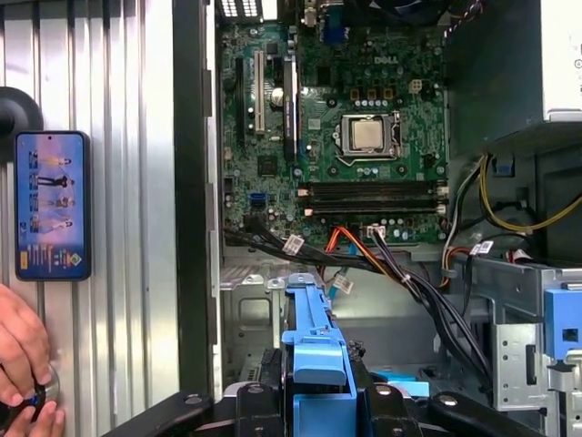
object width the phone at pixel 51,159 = 8cm
